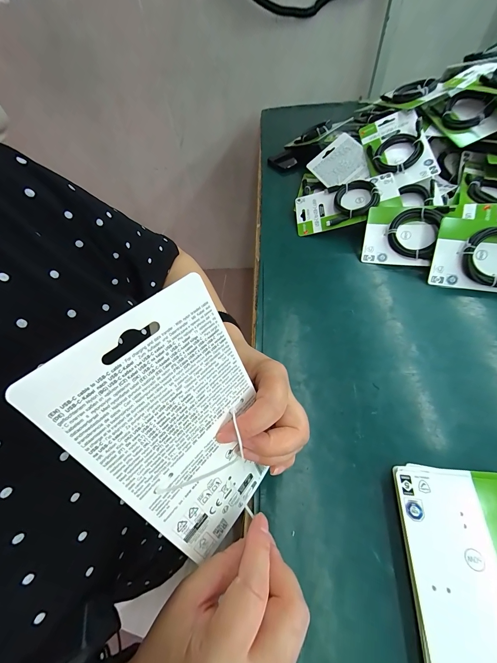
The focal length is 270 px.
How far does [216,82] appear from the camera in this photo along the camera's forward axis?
963 mm

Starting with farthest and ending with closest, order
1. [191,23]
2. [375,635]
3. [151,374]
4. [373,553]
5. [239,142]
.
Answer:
[239,142] → [191,23] → [373,553] → [375,635] → [151,374]

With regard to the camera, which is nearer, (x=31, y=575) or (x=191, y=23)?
(x=31, y=575)

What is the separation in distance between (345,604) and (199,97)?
4.594 ft

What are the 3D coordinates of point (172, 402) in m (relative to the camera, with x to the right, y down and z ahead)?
(-0.043, 0.040, 0.153)

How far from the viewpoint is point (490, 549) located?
22.9 centimetres

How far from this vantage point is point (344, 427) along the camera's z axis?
307 millimetres

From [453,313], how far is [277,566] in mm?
387

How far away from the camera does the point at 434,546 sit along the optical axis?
0.232 metres

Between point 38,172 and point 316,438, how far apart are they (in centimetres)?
34.5

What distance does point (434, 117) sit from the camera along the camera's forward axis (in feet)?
1.706

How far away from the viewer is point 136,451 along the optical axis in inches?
5.65

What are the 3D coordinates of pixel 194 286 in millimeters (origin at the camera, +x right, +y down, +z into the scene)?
(-30, -25, 150)

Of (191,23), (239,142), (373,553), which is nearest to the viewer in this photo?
(373,553)

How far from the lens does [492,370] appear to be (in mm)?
330

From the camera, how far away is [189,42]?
2.977 feet

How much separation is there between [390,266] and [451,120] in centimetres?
33.6

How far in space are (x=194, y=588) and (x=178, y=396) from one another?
12.3 centimetres

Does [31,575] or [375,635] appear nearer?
[31,575]

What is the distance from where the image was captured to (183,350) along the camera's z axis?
6.02 inches

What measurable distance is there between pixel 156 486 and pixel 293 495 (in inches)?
6.65

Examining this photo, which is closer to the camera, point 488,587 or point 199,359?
point 199,359

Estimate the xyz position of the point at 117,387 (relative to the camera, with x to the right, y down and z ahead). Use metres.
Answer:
(-0.064, 0.027, 0.132)
